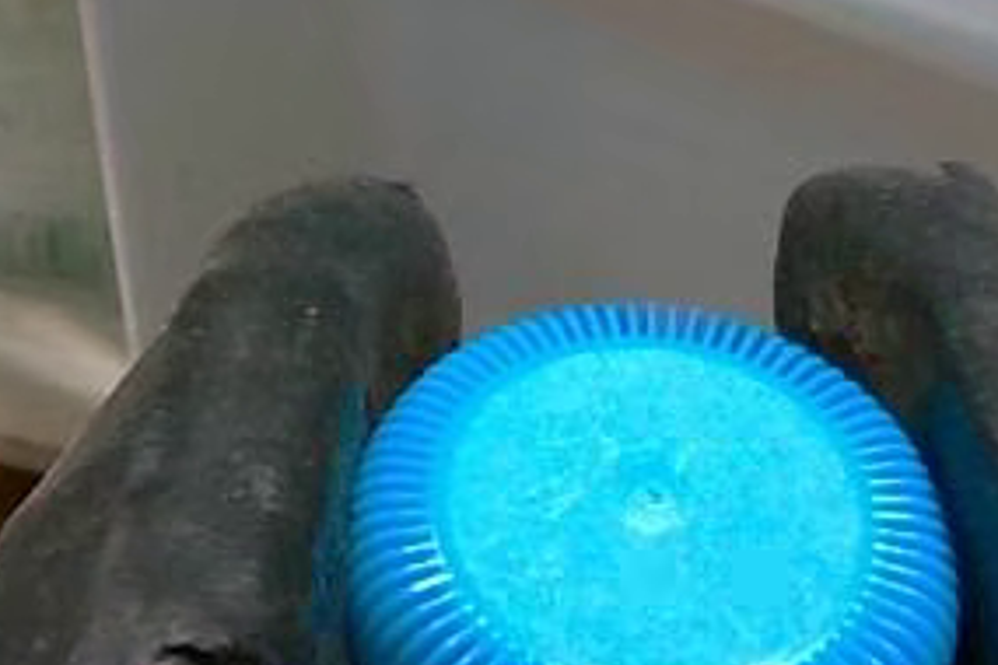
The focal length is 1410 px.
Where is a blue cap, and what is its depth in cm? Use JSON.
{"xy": [660, 596], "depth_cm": 6.6}
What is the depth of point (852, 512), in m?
0.069
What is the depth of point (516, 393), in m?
0.074
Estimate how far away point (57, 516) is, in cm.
6.2
